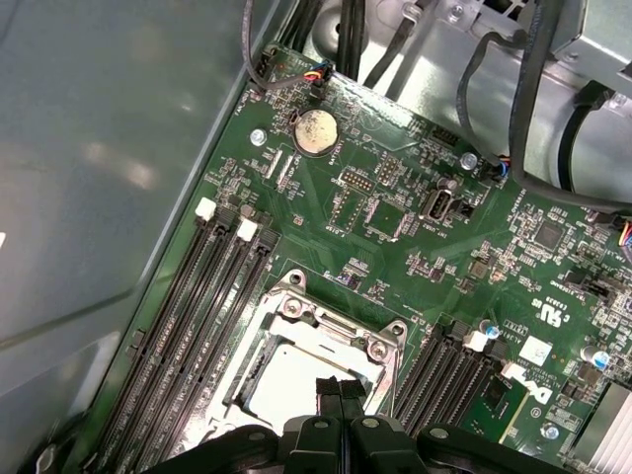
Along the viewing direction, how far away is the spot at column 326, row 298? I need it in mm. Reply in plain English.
Measured from the camera, the spot at column 326, row 298 is 191 mm away.
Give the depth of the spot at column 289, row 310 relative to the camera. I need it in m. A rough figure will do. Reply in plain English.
The z-distance from the camera to the spot at column 289, row 310 is 0.19 m.
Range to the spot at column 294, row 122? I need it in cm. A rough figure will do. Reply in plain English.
The spot at column 294, row 122 sits 18 cm from the camera.
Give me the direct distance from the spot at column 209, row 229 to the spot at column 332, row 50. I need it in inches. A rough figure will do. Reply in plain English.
As the crow flies, the spot at column 209, row 229 to the spot at column 332, row 50 is 4 in.
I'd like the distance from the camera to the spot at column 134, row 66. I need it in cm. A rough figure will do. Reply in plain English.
The camera is separated from the spot at column 134, row 66 by 11 cm.
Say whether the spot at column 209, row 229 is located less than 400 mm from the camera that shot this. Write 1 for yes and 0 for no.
1
